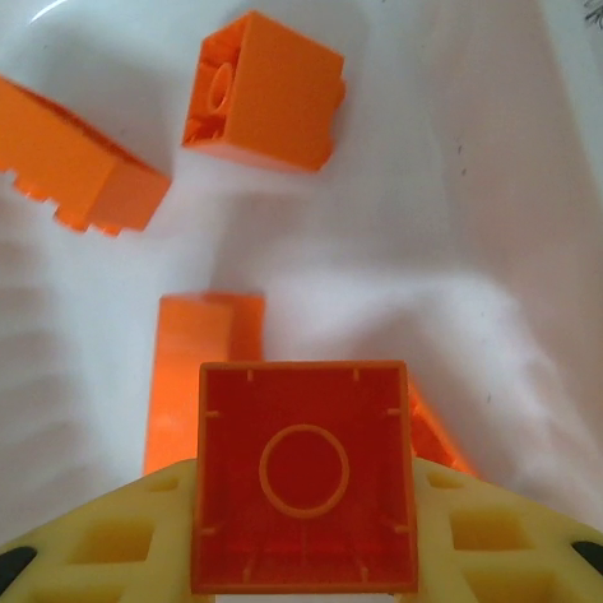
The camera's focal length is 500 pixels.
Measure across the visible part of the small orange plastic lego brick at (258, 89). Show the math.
Physical span ≈ 4.1 cm
Edges: (196, 76), (339, 106)
Span in pixels = √((339 − 196)² + (106 − 76)²) = 146 px
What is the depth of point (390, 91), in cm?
13.9
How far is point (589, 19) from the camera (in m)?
0.130
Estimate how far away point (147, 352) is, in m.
0.158
